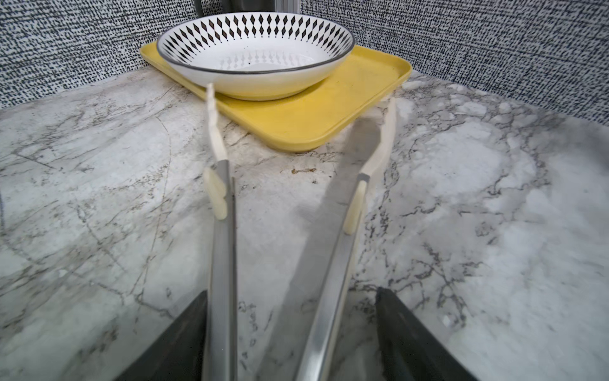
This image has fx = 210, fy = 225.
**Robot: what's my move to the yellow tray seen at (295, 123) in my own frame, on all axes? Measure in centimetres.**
Go 0.3 cm to the left, 5.0 cm up and 12.2 cm forward.

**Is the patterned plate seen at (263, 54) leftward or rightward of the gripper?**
Left, no doubt.

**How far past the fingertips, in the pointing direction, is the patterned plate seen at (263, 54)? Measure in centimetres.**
Roughly 24.1 cm ahead of the tips.

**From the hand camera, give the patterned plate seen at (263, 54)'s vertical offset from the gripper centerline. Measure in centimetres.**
10.4 cm up in the wrist view.

